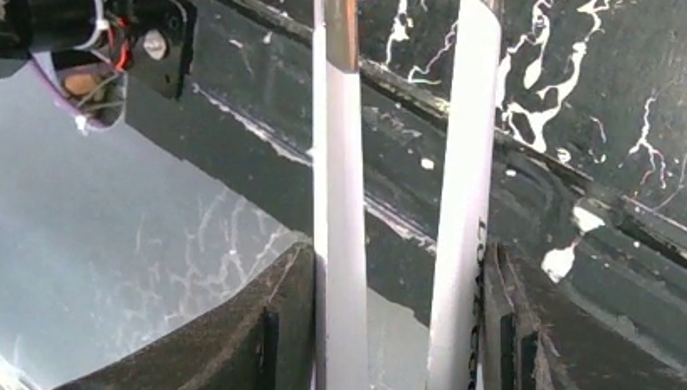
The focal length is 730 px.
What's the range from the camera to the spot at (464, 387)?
136 millimeters
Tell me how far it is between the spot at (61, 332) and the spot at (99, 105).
270 millimeters
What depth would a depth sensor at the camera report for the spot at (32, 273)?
735 millimeters
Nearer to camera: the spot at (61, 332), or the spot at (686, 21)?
the spot at (686, 21)
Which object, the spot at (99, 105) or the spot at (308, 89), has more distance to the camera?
the spot at (99, 105)
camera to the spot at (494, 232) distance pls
386 millimeters
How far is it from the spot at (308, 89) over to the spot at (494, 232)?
143 millimeters
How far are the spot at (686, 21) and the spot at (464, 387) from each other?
223 millimeters
